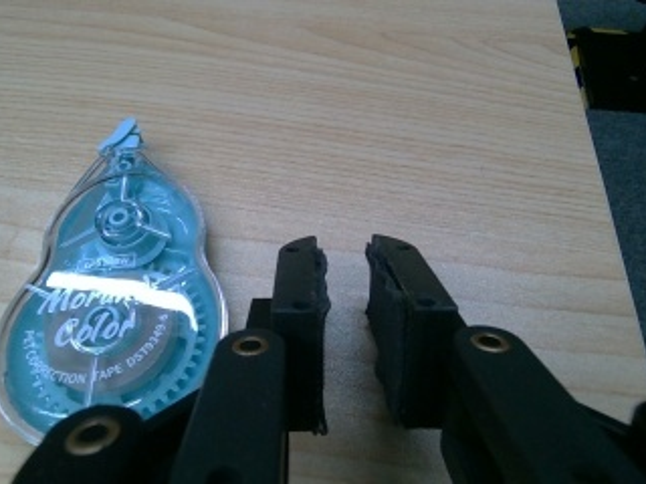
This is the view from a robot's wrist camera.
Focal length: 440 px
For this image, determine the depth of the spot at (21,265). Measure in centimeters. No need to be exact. around 12 centimeters
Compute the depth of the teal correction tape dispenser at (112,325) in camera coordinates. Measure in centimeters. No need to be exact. around 10 centimeters
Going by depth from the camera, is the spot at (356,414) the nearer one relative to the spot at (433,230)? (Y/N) Y
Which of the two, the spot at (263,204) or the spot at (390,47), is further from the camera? the spot at (390,47)
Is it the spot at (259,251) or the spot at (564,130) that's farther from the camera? the spot at (564,130)
